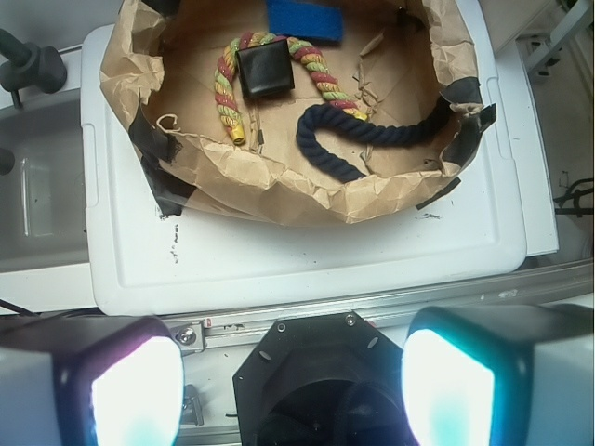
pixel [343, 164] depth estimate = 28.4cm.
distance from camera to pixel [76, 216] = 30.4cm.
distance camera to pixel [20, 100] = 31.2cm.
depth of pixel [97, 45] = 30.7cm.
